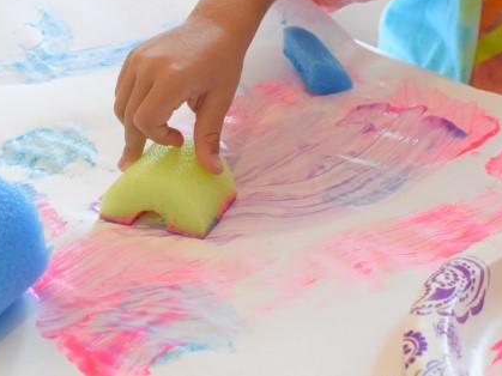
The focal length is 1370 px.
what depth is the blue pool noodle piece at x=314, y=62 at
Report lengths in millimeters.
The blue pool noodle piece at x=314, y=62 sits 836mm from the camera.

